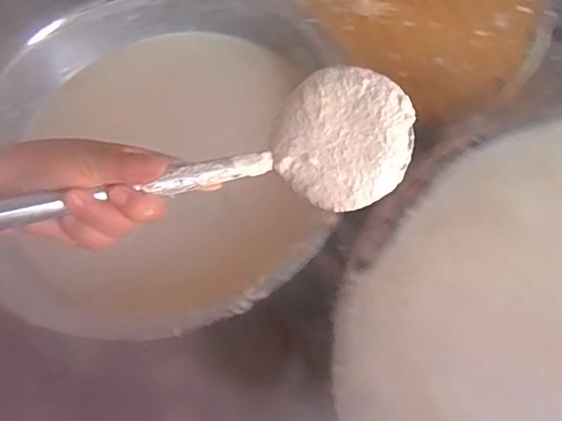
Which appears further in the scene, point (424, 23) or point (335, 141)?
point (424, 23)

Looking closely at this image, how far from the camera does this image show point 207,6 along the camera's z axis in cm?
86.0

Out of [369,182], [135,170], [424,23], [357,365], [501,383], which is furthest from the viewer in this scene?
[424,23]

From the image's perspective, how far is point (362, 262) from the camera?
599 mm

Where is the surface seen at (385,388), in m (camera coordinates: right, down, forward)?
(0.109, 0.183, 0.537)

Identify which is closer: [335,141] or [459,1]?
[335,141]

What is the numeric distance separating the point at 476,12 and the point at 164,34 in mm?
566

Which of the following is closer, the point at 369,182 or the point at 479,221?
the point at 369,182

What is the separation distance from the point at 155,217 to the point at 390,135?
19.3 centimetres

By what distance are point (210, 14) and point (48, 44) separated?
25.0 centimetres

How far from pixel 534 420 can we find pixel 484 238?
0.626 ft

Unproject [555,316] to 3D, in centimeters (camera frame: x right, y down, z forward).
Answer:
(28.5, 11.1, 52.0)

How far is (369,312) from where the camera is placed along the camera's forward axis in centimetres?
57.2

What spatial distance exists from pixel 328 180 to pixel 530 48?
27.01 inches

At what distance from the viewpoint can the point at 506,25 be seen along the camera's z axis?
92.7 cm

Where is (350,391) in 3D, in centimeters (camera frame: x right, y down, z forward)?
(7.3, 18.7, 54.4)

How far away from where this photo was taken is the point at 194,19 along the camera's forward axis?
0.875m

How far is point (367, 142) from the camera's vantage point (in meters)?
0.429

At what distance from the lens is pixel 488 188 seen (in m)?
0.592

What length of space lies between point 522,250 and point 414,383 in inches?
7.36

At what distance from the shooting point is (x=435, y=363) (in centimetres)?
53.2

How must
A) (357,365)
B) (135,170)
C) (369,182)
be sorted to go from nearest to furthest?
(135,170)
(369,182)
(357,365)

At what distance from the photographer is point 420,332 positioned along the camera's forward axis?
0.550m
